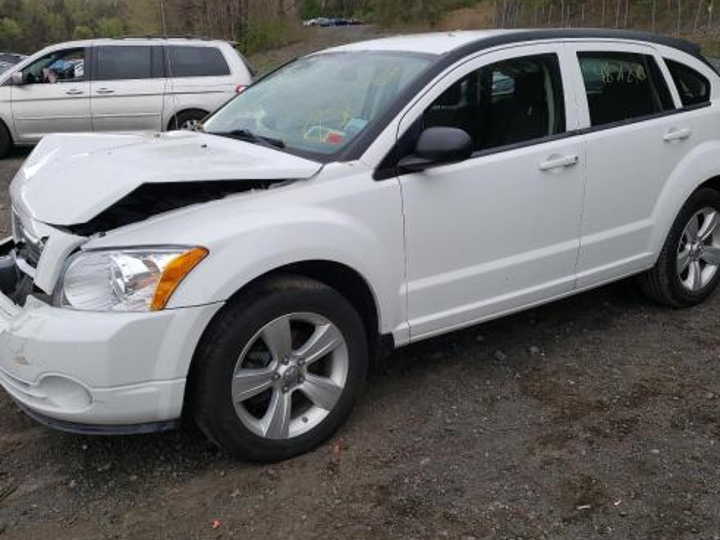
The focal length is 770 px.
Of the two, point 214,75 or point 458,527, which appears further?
point 214,75

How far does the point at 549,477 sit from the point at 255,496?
1175mm

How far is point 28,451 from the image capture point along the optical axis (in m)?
3.37

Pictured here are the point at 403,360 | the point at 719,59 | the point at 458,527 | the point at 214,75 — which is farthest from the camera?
the point at 719,59

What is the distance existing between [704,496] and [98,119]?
33.2 ft

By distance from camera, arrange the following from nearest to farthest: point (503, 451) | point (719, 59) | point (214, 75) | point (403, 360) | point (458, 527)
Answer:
point (458, 527) → point (503, 451) → point (403, 360) → point (214, 75) → point (719, 59)

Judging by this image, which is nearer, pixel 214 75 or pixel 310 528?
pixel 310 528

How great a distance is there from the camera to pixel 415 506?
2.92 m

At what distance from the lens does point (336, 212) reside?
3211mm

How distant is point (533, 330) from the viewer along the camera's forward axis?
458 centimetres

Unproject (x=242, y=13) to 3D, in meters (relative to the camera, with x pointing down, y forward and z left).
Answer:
(-13.04, 39.35, 5.97)

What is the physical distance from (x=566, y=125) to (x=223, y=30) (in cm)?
3778

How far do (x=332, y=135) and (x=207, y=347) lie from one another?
3.89ft

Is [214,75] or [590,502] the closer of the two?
[590,502]

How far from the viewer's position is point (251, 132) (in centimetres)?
392

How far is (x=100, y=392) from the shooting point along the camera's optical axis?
281 cm

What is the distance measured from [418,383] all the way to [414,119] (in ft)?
4.43

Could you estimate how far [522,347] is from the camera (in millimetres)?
4366

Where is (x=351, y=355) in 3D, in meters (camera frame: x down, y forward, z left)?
(0.37, 3.32, 0.04)

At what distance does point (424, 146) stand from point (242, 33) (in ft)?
128

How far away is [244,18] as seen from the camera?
39.6 metres

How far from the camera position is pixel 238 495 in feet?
9.91

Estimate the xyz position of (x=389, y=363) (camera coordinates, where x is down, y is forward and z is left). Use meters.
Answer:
(0.51, 4.20, -0.16)
